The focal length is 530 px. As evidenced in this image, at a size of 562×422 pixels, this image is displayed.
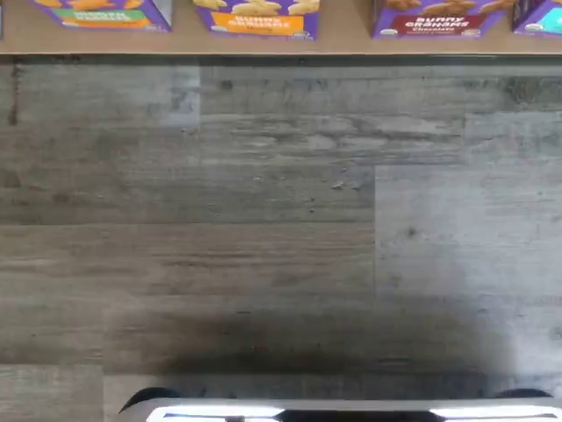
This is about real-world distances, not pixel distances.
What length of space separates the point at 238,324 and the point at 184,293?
0.293 feet

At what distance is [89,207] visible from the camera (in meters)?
0.763

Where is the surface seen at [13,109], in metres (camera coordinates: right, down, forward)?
(-0.394, -0.159, 0.764)

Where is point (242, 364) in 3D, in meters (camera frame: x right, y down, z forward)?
(-0.065, 0.205, 0.759)

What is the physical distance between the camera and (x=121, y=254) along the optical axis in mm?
762

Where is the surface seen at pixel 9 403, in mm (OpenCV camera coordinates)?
(-404, 263, 768)

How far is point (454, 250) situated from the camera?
750mm

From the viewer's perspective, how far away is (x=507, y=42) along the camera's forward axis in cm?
67.6

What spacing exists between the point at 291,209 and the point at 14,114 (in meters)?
0.419

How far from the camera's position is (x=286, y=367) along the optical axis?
2.484 feet

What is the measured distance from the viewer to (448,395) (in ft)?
2.471

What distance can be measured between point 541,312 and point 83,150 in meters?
0.687

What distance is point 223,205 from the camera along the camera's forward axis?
0.757 metres

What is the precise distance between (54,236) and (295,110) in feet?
1.280

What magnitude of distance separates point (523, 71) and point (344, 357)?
0.473m

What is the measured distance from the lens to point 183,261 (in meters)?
0.759

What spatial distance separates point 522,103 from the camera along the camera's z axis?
746 mm

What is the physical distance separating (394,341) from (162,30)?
0.523 meters
